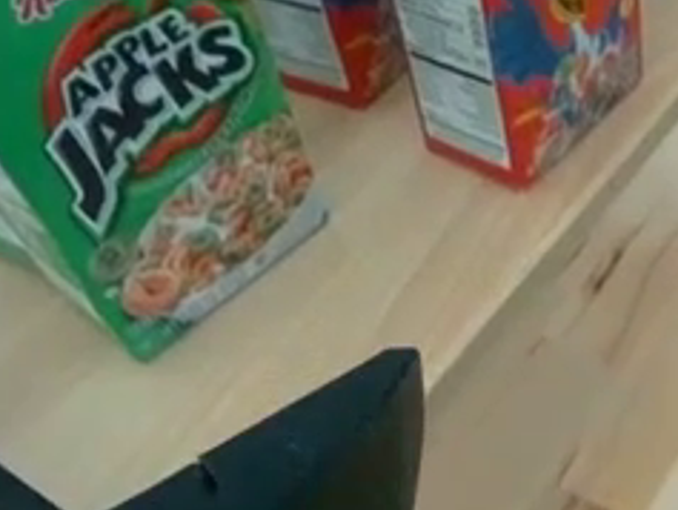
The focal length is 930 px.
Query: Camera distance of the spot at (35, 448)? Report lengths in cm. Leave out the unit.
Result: 27.4
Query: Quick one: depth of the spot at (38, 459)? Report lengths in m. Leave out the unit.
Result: 0.271
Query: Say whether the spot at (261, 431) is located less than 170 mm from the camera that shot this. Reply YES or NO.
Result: YES.
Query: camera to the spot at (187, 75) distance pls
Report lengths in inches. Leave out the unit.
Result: 9.8
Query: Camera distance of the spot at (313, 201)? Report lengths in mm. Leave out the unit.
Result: 303
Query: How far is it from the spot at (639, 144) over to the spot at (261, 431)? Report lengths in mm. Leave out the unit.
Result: 245
